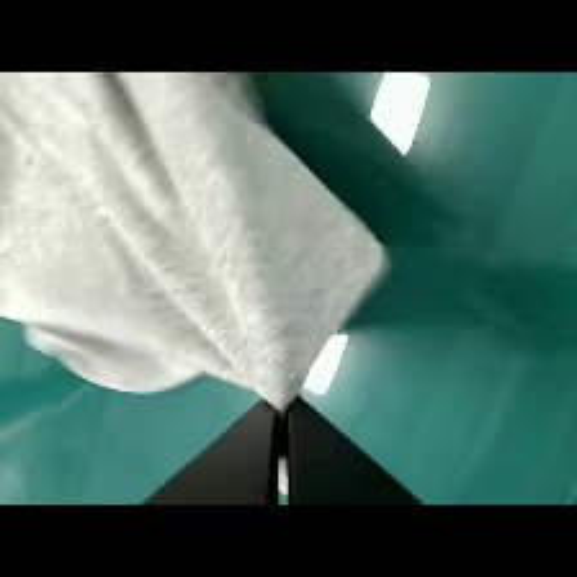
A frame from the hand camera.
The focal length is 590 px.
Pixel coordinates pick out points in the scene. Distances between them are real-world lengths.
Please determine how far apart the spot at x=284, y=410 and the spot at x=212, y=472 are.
0.039 m

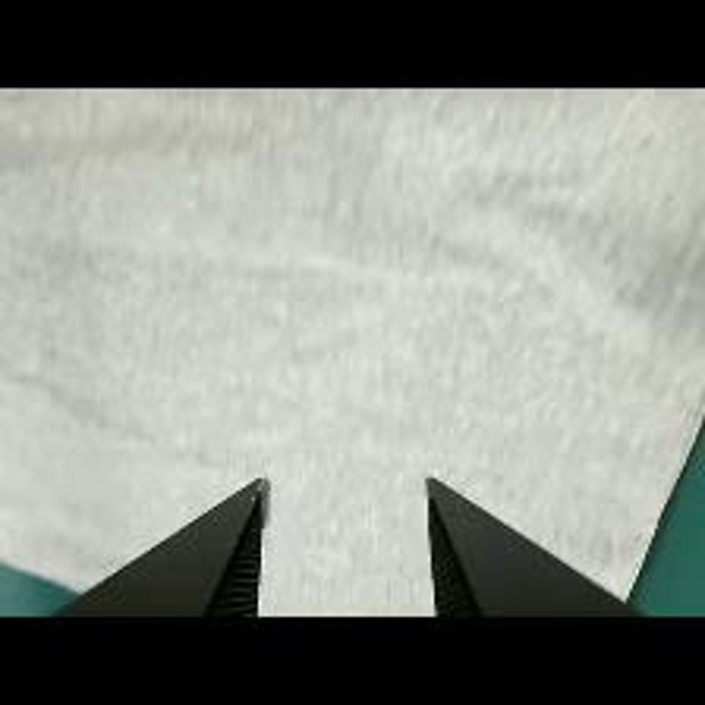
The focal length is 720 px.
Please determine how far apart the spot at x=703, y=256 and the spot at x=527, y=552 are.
0.166 m

